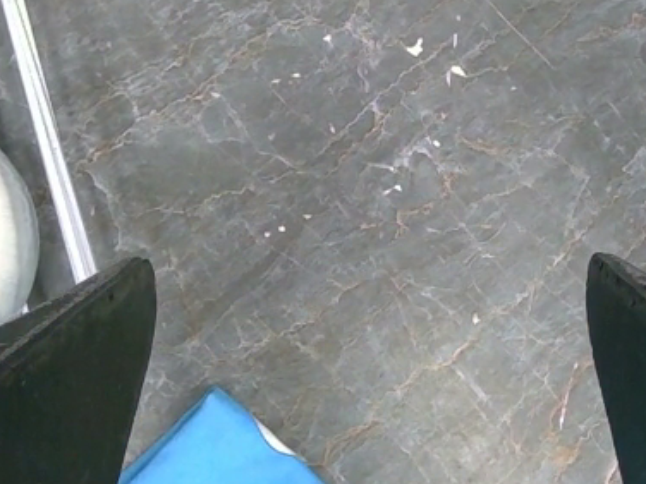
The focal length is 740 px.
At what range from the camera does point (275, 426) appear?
0.340 metres

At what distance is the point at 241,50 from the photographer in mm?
363

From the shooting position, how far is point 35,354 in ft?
0.331

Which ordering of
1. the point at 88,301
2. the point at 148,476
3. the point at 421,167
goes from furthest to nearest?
the point at 421,167
the point at 148,476
the point at 88,301

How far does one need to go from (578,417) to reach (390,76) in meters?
0.193

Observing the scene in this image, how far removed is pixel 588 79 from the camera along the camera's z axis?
39.1 centimetres

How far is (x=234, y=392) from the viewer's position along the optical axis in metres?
0.340

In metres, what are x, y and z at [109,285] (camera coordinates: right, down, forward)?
(-0.036, 0.007, 0.128)

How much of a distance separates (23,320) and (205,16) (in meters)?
0.277

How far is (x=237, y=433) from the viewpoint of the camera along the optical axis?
1.062 feet

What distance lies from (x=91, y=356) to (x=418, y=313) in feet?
0.826

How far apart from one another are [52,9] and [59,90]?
0.041m

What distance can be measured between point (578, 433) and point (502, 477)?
4.4cm

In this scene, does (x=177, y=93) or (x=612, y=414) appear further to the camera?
(x=177, y=93)

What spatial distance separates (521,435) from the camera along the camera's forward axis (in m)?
0.356

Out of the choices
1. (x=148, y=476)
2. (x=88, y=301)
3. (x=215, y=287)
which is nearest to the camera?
(x=88, y=301)

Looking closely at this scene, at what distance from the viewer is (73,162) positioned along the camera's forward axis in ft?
1.128

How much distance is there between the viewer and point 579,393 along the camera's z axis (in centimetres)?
36.3

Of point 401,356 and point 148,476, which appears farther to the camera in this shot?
point 401,356

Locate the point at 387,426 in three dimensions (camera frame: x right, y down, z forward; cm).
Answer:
(3.0, 8.4, 34.7)

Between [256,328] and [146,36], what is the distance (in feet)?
0.488

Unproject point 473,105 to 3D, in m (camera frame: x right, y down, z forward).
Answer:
(0.078, -0.071, 0.378)
